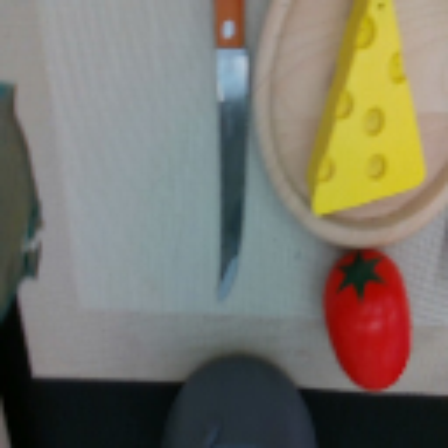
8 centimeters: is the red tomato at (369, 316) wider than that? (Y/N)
N.
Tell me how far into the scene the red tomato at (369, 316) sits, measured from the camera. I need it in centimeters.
24.9 centimeters.
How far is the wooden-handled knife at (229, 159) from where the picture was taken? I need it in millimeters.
253 millimeters.
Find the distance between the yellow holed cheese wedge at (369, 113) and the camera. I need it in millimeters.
222 millimeters.
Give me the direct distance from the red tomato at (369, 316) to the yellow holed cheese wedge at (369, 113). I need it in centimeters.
8.8 centimeters.
